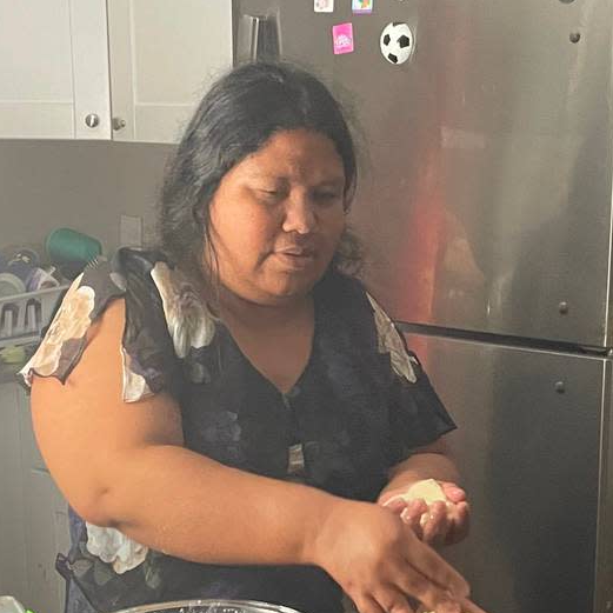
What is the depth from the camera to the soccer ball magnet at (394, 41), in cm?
164.3
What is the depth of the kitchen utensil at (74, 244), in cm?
252.5
